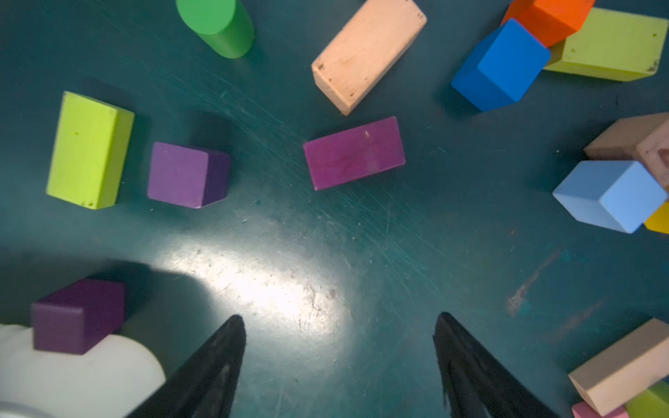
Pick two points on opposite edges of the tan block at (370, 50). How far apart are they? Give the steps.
Physical span ≈ 3.1 cm
Opposite edges: (343, 27), (390, 68)
Apparent span = √((390 − 343)² + (68 − 27)²) = 62 px
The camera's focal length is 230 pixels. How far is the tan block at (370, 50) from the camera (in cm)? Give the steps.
Distance from the camera = focal length × physical span ÷ apparent span = 230 × 3.1 ÷ 62 = 11.5 cm
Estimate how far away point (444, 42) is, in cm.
15.1
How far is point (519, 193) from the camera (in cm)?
16.4
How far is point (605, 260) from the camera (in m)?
0.172
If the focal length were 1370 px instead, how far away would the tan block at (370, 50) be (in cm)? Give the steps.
Distance from the camera = focal length × physical span ÷ apparent span = 1370 × 3.1 ÷ 62 = 68.5 cm
